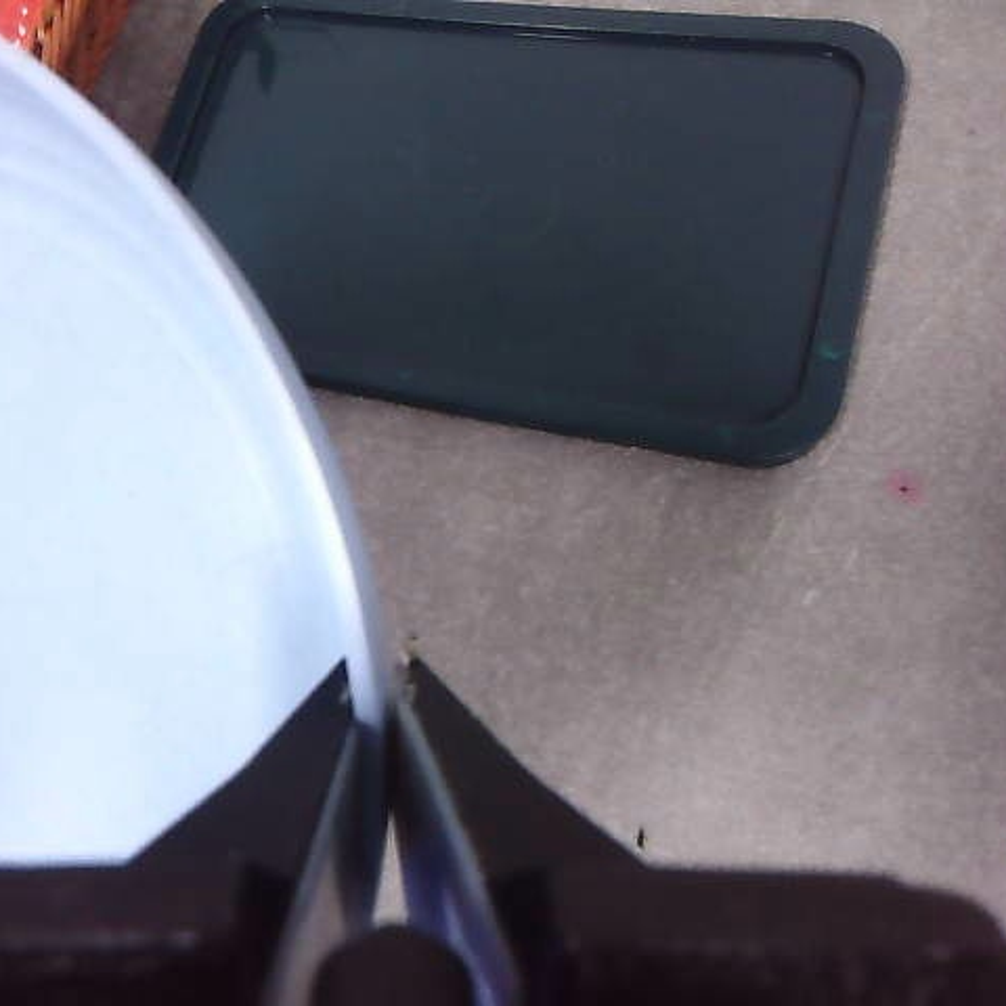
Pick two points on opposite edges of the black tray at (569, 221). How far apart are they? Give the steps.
Physical size ≈ 26.9 cm
Edges: (163, 132), (869, 256)
Apparent size = √((869 - 163)² + (256 - 132)²) = 717 px
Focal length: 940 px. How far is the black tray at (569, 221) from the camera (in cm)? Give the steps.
Depth = focal length × physical size / apparent size = 940 × 26.9 / 717 = 35.3 cm
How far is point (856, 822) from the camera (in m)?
0.27
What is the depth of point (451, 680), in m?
0.31
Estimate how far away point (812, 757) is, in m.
0.28
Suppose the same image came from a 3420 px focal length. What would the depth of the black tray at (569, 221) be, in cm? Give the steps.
Depth = focal length × physical size / apparent size = 3420 × 26.9 / 717 = 128.3 cm
